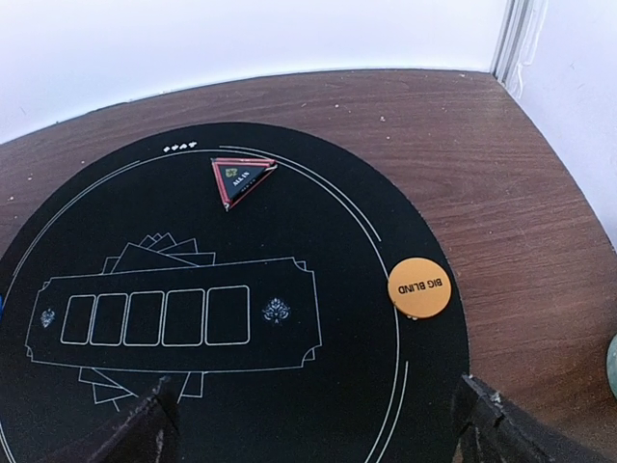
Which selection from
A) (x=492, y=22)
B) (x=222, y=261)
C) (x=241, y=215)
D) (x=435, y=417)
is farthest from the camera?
(x=492, y=22)

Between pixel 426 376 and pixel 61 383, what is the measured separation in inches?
11.17

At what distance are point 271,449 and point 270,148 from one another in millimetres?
274

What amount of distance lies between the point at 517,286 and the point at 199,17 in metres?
0.492

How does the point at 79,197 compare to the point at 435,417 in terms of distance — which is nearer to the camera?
the point at 435,417

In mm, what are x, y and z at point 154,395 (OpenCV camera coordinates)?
(-46, 49, 79)

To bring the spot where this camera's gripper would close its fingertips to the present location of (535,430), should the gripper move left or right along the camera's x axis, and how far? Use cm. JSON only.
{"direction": "right", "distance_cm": 5.0}

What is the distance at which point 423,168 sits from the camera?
1.012 ft

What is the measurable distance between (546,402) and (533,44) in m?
0.493

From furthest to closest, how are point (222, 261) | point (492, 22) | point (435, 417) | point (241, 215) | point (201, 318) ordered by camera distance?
point (492, 22)
point (241, 215)
point (222, 261)
point (201, 318)
point (435, 417)

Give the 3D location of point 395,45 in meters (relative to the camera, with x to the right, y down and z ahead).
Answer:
(0.125, -0.277, 0.432)

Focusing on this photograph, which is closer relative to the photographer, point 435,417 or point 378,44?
point 435,417

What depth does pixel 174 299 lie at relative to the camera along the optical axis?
23.7 cm

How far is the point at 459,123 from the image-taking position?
35.3 centimetres

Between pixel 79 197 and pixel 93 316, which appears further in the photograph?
pixel 79 197

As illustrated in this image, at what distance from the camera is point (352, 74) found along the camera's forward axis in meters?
0.426

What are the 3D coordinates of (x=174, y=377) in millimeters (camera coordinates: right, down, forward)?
(-98, 105, 201)

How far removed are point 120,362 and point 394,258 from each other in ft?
0.753

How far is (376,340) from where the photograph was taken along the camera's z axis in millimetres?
212

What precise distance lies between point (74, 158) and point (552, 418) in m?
0.589

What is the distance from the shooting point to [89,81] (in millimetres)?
413

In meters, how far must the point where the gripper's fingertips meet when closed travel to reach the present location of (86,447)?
0.068

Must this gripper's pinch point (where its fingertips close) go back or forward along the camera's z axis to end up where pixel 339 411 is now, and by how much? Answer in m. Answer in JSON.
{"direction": "forward", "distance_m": 0.094}

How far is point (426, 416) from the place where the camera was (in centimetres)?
17.9

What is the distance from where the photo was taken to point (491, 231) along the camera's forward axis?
0.856 ft

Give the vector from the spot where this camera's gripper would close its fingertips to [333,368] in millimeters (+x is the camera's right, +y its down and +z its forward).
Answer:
(12, 38, 111)

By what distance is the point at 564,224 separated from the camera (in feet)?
0.857
